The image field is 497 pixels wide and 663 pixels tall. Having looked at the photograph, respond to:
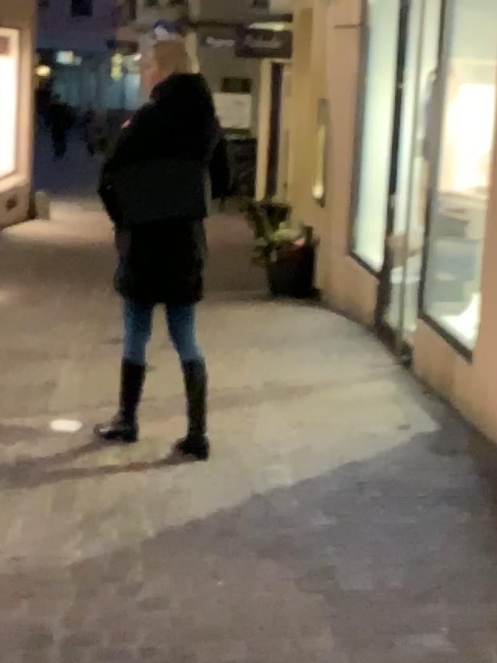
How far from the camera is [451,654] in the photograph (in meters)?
3.42

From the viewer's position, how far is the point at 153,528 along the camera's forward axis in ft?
14.6

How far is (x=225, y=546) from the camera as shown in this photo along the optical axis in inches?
168

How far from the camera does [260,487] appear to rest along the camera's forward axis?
497cm

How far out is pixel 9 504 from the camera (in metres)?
4.62
